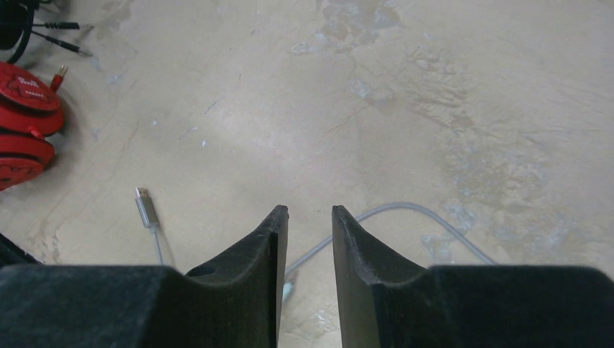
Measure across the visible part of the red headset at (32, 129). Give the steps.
Physical size ≈ 12.2 cm
Edges: (32, 75), (32, 178)
Apparent size = 178 - 75 = 103 px
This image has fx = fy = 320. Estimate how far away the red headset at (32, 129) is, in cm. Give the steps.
Depth = focal length · physical size / apparent size = 320 · 12.2 / 103 = 37.9 cm
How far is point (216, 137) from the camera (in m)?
0.354
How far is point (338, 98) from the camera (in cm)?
32.8
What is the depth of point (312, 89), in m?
0.334
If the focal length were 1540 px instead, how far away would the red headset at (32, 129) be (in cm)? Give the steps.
Depth = focal length · physical size / apparent size = 1540 · 12.2 / 103 = 182.4 cm
